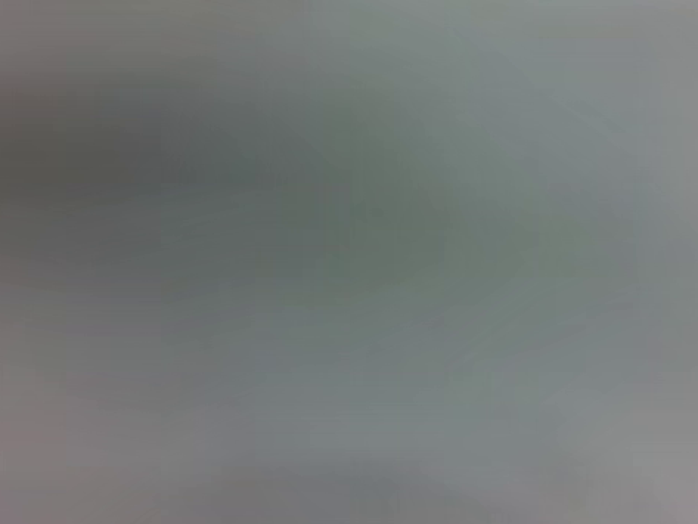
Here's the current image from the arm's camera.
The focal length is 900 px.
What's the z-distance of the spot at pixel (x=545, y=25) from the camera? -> The depth is 27.0 centimetres.
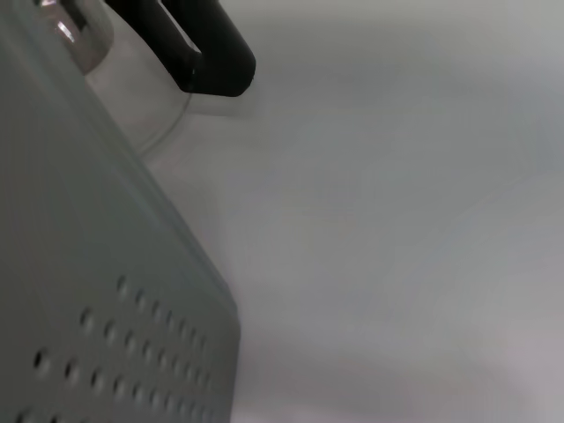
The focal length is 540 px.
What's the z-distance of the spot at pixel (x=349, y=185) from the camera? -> The depth is 25.2 centimetres.
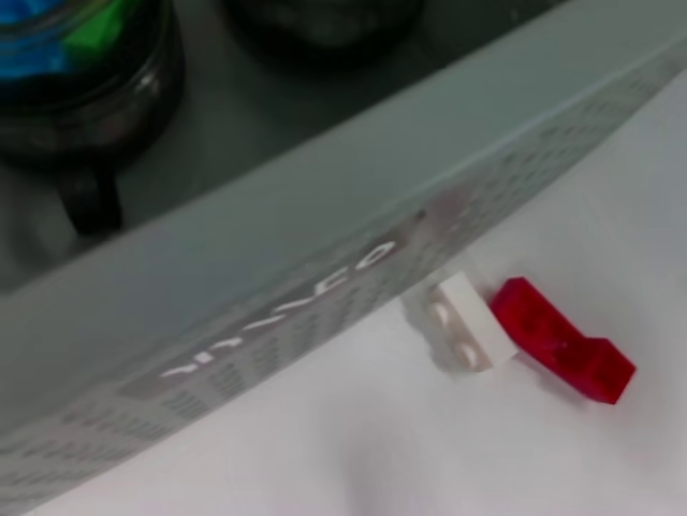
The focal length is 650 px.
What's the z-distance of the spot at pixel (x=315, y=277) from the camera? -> The depth is 10.3 centimetres.
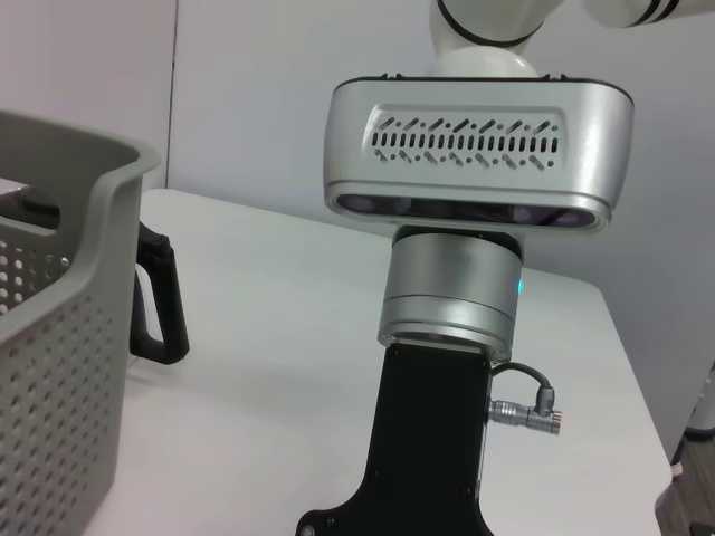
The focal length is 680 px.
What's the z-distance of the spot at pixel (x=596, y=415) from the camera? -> The depth is 55.1 centimetres.
